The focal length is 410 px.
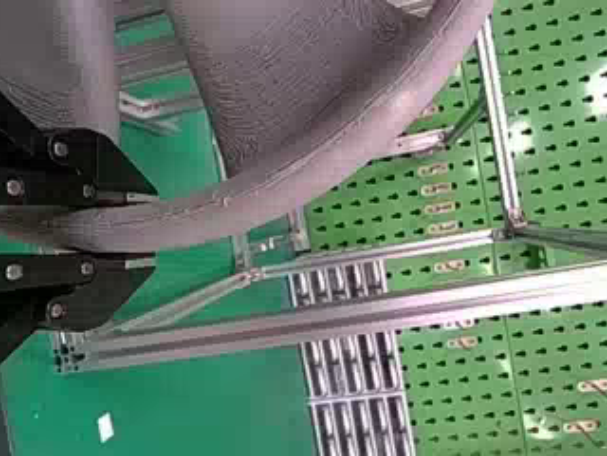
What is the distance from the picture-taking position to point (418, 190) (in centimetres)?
104.3

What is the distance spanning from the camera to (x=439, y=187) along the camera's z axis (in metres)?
1.033

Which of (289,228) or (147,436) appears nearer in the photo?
(147,436)

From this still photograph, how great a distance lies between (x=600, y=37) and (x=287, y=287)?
0.961m

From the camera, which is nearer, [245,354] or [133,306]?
[133,306]

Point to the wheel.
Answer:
[296, 190]

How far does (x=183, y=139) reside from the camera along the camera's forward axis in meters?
0.577

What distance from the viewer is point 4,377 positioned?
0.844ft

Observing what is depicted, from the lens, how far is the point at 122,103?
40.8 cm

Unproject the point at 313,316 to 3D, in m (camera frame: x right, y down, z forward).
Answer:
(0.007, 0.056, 0.259)

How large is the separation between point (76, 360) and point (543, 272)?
0.316 m

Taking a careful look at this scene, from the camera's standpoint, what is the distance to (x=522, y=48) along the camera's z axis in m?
0.983

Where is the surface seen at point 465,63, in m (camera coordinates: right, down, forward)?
(0.408, -0.412, 1.010)

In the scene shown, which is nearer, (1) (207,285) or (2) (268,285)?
(1) (207,285)

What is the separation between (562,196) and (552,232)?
661mm

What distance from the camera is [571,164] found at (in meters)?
0.972

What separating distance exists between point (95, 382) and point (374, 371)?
2.324ft

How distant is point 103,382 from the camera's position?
337mm
